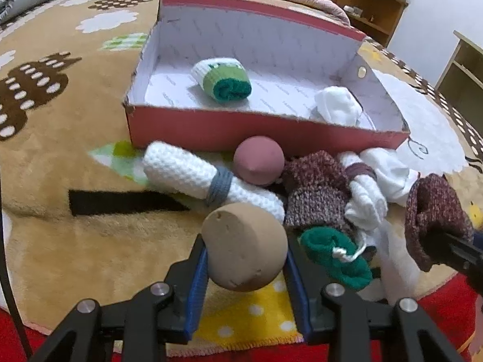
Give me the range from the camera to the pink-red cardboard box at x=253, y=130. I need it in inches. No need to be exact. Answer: 8 inches from the camera.
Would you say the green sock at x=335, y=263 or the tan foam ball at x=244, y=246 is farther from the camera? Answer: The green sock, by depth.
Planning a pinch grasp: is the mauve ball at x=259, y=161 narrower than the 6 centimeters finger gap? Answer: Yes
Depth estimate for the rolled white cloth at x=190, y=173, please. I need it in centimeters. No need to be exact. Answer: The depth is 16 centimeters.
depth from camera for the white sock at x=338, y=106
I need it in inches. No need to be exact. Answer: About 9 inches.
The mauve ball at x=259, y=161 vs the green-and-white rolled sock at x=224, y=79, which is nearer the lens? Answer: The closer one is the mauve ball.
